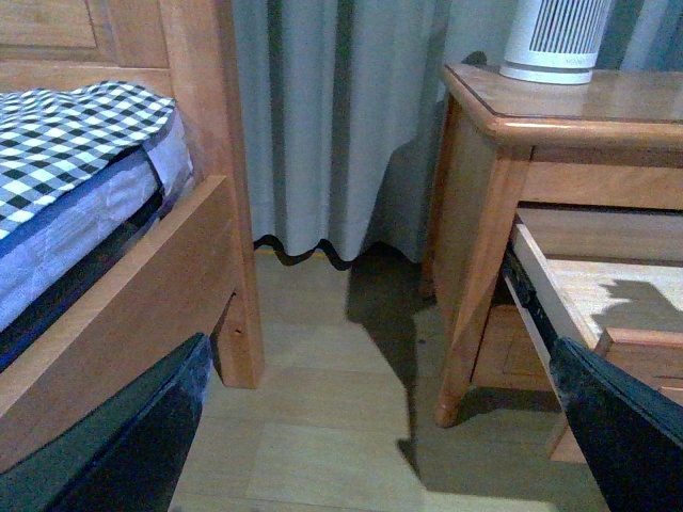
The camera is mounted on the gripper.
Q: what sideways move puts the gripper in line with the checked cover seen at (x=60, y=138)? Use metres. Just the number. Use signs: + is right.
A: -0.220
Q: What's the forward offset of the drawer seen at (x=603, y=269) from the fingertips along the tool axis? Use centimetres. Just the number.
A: 30.6
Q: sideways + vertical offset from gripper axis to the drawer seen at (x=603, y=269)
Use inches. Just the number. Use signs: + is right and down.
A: 10.6, 6.3
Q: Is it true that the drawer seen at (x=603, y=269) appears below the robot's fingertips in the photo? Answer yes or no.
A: No
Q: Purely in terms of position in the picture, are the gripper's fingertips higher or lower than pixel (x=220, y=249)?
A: Lower
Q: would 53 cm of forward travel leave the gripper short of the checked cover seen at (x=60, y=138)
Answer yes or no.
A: No
